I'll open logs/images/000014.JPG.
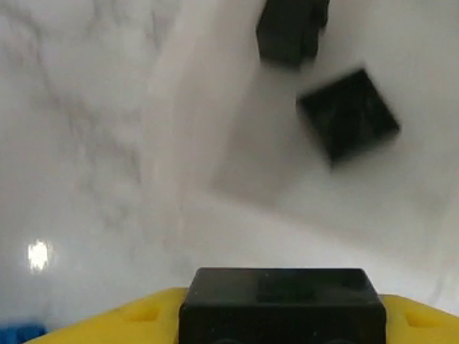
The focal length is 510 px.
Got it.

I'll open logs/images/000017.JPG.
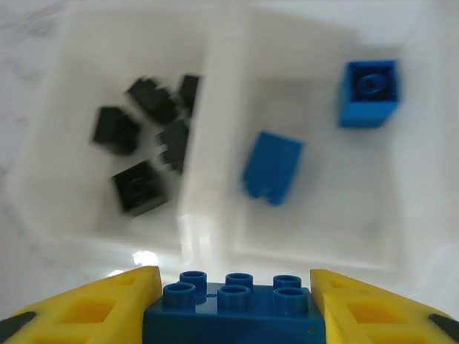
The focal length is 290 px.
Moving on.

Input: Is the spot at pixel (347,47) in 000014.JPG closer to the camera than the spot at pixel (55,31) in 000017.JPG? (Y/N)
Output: Y
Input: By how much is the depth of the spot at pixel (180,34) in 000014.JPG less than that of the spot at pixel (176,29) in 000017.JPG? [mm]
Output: 42mm
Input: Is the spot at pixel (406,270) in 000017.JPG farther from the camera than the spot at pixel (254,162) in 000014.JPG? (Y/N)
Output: N
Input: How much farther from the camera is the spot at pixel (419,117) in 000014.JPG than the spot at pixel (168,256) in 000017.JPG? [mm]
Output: 42mm
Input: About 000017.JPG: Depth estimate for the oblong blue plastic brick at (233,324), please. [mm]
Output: Approx. 74mm
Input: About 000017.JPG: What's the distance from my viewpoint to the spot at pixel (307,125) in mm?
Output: Approx. 229mm
